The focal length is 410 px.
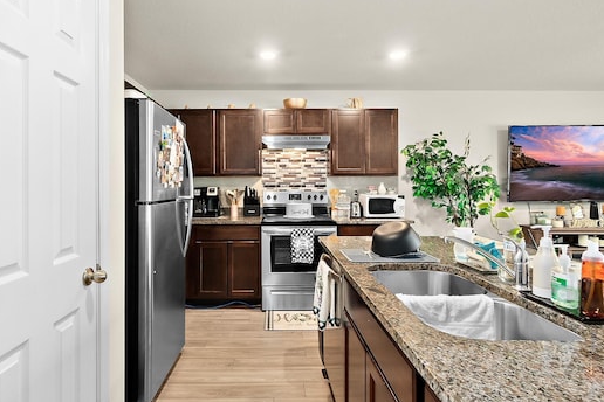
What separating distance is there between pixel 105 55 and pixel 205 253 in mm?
2922

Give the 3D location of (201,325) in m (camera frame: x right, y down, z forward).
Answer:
(-0.92, 1.14, 3.74)

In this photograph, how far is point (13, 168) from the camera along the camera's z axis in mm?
1074

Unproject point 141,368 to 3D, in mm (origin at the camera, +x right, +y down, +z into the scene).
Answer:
(-902, 938, 2269)

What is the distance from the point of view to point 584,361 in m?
0.91

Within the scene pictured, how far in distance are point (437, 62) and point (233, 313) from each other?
321 cm

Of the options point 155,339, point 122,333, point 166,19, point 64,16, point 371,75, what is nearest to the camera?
point 64,16

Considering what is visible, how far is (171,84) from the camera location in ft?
15.3

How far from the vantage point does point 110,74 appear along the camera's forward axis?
67.7 inches

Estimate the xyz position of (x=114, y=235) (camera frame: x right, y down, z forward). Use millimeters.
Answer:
(-848, 155, 1804)

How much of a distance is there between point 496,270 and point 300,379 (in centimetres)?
156

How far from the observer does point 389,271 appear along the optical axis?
78.3 inches

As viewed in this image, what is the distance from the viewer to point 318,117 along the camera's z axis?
464 cm

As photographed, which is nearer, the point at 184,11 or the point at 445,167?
the point at 184,11

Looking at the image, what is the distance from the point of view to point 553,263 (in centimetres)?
135

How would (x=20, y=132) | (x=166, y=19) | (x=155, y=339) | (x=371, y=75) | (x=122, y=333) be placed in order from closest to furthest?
(x=20, y=132) < (x=122, y=333) < (x=155, y=339) < (x=166, y=19) < (x=371, y=75)

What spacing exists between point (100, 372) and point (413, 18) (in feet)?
9.56

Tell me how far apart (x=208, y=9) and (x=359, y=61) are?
169 cm

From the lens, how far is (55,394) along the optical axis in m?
1.30

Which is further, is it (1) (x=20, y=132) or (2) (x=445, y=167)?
(2) (x=445, y=167)

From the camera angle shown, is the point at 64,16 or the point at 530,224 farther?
the point at 530,224

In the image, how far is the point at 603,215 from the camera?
5.16 metres

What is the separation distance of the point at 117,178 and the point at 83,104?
43 cm
